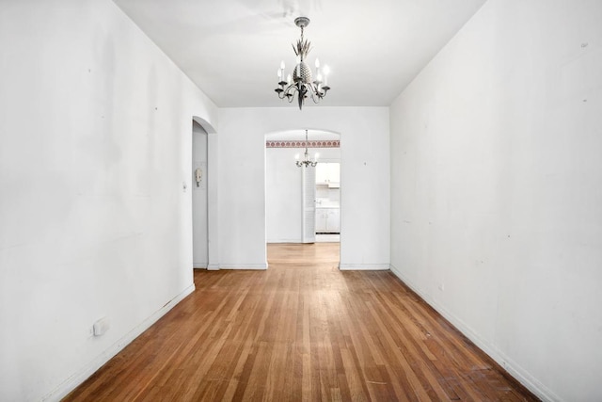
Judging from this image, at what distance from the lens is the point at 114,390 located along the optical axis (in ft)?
6.57

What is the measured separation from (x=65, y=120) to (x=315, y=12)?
2.10 m

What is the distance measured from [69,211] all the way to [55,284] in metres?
0.47

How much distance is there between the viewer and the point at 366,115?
5.41 metres

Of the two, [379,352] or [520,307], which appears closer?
[520,307]

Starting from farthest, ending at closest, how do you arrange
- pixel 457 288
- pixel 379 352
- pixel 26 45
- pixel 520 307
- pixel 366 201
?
pixel 366 201
pixel 457 288
pixel 379 352
pixel 520 307
pixel 26 45

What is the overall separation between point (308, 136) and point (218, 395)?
6.71 meters

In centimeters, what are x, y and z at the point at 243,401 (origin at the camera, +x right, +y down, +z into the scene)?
(-36, 124, 189)

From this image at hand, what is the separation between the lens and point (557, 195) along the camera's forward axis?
179 cm

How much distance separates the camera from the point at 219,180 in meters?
5.48

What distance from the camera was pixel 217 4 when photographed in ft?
8.28

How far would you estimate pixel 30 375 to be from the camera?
5.58ft

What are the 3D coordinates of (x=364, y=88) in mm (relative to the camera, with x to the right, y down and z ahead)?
(937, -1666, 4484)

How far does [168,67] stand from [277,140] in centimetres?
503

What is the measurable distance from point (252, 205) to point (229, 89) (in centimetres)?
199

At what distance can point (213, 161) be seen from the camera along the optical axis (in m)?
5.45

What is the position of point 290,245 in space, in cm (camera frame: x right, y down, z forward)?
(-29, 119, 816)

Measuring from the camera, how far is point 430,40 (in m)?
3.10

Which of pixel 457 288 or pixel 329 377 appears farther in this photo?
pixel 457 288

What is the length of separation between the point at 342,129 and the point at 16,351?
4887 millimetres

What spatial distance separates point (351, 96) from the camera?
15.9 ft

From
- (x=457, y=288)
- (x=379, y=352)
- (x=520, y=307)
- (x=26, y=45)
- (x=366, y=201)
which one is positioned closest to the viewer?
(x=26, y=45)

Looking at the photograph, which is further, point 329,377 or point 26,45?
point 329,377
